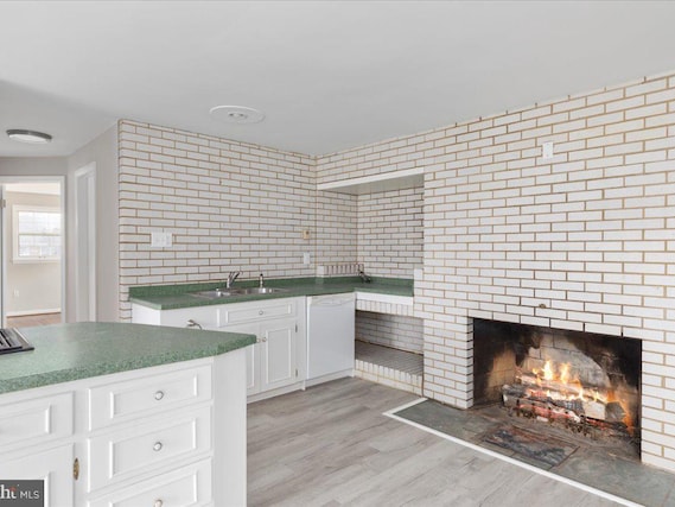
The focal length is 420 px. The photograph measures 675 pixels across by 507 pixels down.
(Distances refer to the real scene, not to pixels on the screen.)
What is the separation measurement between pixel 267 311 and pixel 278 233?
1106 millimetres

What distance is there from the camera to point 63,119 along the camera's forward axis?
141 inches

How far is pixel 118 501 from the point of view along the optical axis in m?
1.50

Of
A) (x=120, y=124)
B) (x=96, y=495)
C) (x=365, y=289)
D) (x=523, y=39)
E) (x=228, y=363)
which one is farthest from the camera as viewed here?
(x=365, y=289)

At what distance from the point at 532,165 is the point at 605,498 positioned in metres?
2.16

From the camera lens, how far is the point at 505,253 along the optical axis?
3250mm

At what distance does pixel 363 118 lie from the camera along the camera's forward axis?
347 cm

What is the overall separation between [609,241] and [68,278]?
19.0 ft

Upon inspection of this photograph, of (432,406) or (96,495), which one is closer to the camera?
(96,495)

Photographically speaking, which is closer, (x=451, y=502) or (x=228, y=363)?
(x=228, y=363)

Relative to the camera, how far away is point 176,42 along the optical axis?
2.20 metres

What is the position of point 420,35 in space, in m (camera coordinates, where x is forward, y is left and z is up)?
(2.12, -0.42, 1.11)

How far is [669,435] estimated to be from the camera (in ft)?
8.26

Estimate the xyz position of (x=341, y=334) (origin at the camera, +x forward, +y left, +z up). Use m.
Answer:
(4.24, -0.04, -0.82)

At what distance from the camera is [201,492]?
1.70m

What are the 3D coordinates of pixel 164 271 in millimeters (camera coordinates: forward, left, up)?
(3684, 1522, -157)

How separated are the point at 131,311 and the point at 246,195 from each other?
1.53m

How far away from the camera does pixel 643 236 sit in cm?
261

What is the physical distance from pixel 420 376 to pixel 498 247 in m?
1.39

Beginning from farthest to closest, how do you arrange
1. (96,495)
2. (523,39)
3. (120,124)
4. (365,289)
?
(365,289) > (120,124) > (523,39) > (96,495)

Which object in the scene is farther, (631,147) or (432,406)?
(432,406)

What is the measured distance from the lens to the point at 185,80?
106 inches

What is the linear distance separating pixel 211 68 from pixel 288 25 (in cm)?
71
